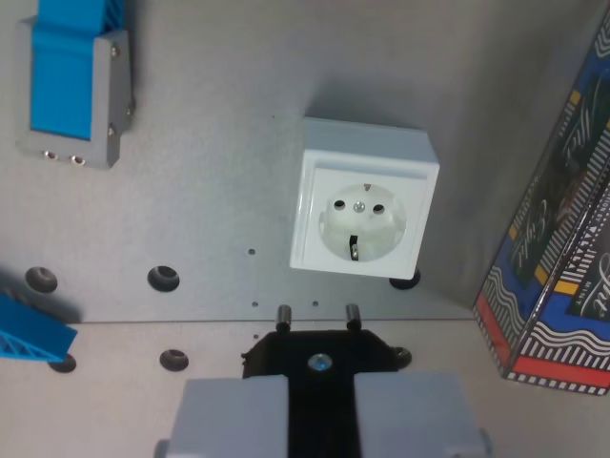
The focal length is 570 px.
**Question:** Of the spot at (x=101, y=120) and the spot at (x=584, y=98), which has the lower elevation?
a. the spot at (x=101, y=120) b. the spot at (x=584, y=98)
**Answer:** b.

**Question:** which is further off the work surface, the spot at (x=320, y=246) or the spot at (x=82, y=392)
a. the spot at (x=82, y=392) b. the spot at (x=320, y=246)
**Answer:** b.

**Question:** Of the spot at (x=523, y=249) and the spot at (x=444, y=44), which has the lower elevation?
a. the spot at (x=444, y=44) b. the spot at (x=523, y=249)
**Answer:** a.

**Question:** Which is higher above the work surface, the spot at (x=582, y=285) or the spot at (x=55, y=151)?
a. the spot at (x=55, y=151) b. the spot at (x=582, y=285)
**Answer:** b.

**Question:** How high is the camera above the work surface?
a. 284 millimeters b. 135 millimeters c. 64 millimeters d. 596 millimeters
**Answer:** a.

